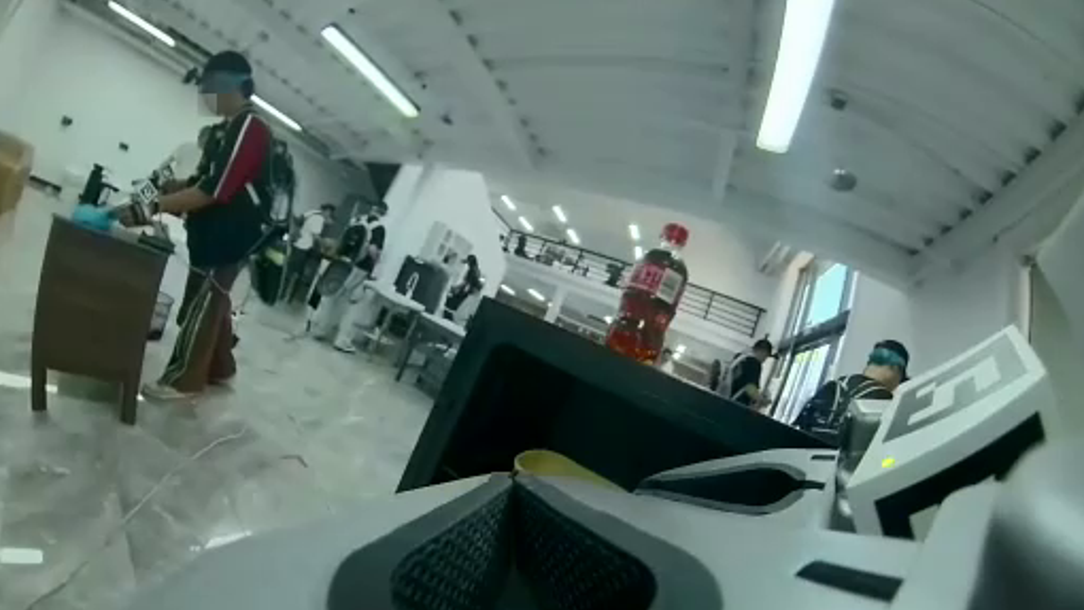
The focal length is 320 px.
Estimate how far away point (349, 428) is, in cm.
189.5
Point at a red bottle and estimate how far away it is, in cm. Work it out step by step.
Location: (653, 285)
Edge pixels: (627, 281), (679, 300)
Apparent span = √((679 − 627)² + (300 − 281)²) = 55 px
Actual span ≈ 5.6 cm
Depth = focal length × actual span ÷ apparent span = 320 × 5.6 ÷ 55 = 32.6 cm
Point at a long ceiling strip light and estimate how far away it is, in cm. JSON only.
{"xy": [332, 32], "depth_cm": 191.2}
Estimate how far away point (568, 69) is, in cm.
197.2
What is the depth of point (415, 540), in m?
0.064
